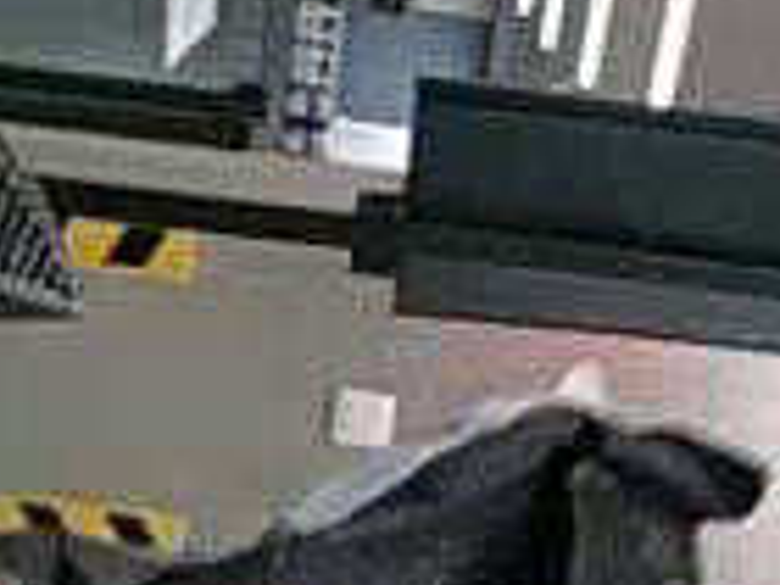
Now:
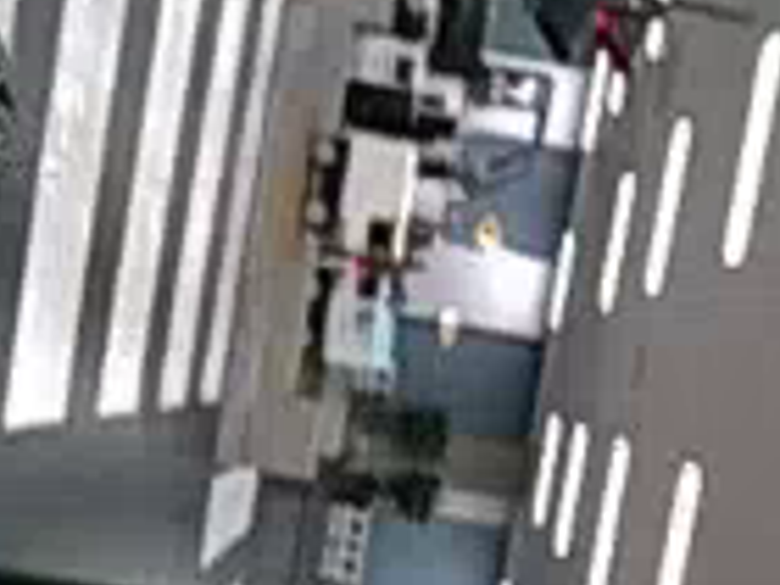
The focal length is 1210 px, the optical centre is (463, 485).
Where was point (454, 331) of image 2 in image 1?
out of view
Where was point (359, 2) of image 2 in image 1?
out of view
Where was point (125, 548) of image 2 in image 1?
[83, 44]
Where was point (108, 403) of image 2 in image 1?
out of view
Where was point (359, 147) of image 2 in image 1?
out of view
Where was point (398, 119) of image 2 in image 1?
out of view
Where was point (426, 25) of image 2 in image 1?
out of view
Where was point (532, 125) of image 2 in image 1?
out of view
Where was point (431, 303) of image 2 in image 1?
out of view
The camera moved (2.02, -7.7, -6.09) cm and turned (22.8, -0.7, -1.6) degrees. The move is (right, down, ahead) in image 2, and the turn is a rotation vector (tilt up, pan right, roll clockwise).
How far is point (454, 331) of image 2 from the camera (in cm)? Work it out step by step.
Same point in image 1: out of view, so can't triangulate
Depth ≈ 1384.1 cm
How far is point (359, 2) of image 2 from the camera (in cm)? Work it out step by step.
Same point in image 1: out of view, so can't triangulate
Depth ≈ 672.9 cm
